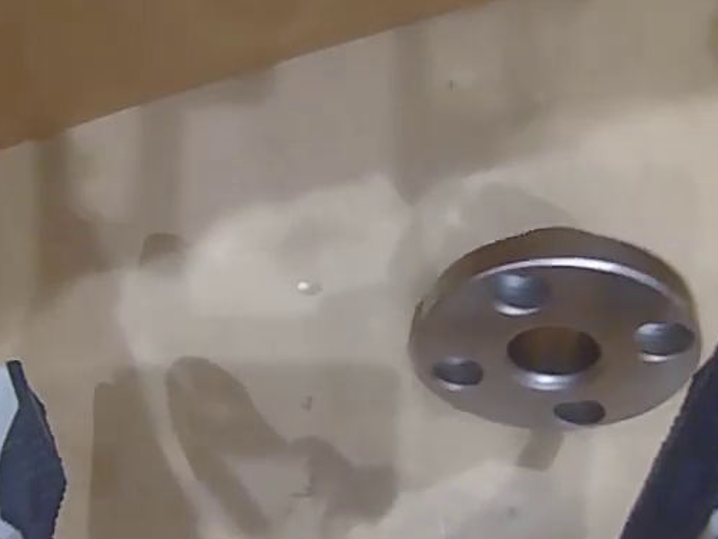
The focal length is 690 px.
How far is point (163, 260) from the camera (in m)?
0.163
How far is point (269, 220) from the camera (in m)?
0.163
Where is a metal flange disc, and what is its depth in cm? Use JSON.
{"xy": [552, 345], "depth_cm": 14.8}
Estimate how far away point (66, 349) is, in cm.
16.5
